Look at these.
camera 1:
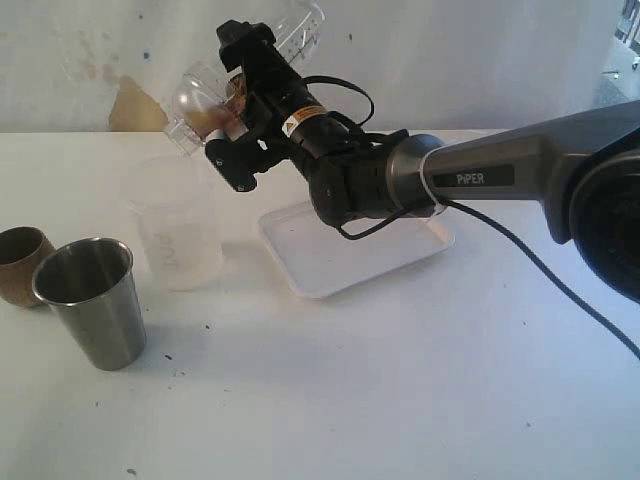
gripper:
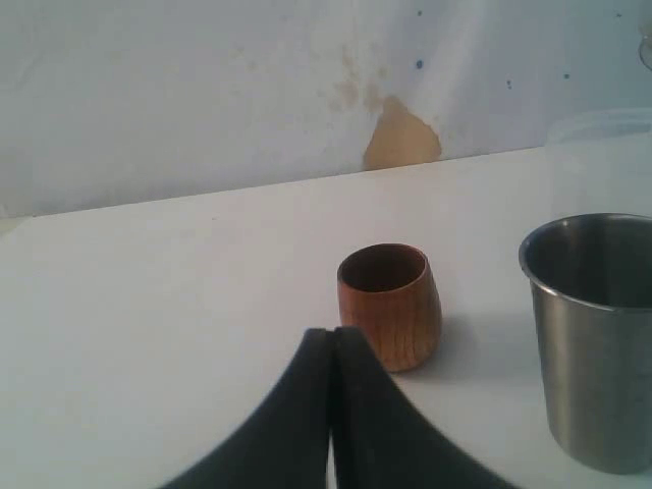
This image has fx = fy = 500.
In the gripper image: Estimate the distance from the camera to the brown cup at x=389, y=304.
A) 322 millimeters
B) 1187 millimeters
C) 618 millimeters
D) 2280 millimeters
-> A) 322 millimeters
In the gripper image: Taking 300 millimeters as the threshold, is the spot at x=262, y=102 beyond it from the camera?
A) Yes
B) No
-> A) Yes
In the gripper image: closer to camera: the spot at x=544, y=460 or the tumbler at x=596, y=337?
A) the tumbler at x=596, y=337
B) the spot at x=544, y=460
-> A) the tumbler at x=596, y=337
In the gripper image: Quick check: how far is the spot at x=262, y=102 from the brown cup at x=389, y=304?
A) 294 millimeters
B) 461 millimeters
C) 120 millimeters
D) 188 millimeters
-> B) 461 millimeters
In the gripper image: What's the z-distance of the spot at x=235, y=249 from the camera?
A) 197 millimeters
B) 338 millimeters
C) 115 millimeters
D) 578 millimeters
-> D) 578 millimeters
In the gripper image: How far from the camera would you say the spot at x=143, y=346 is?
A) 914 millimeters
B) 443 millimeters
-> B) 443 millimeters
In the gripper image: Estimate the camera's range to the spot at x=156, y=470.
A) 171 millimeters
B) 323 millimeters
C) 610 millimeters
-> B) 323 millimeters
